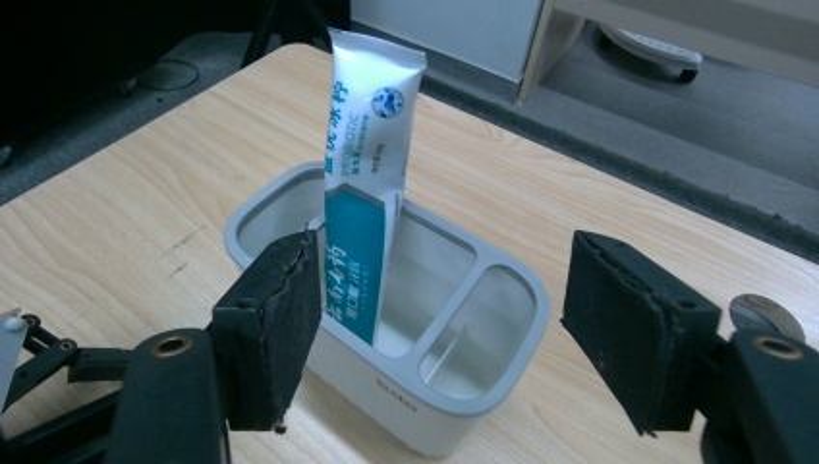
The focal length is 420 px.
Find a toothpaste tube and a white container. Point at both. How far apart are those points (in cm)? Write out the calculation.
Toothpaste tube: pixel (377, 66), depth ≈ 16.6 cm
White container: pixel (422, 381), depth ≈ 16.0 cm
Gap in the image plane ≈ 12.4 cm
Depth gap = 16.6 - 16.0 = 0.6 cm
Straight-line distance = sqrt(gap in the image plane^2 + depth gap^2) = sqrt(12.4^2 + 0.6^2) = 12.4 cm
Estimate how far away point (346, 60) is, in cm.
16.9
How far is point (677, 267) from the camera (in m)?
0.34
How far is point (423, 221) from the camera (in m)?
0.21
